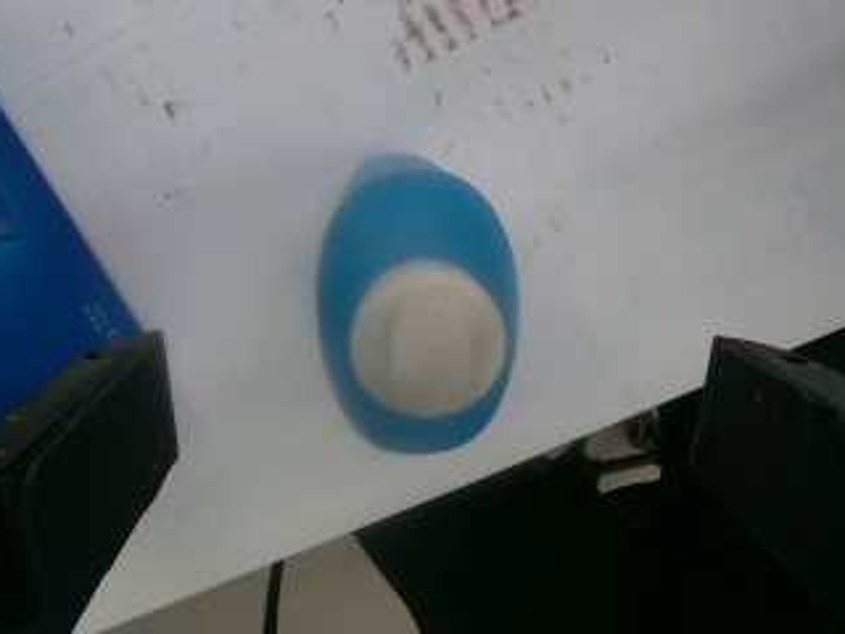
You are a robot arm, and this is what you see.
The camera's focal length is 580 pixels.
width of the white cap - 3.1 centimetres
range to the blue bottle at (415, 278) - 11.6 centimetres
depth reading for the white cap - 11.2 centimetres
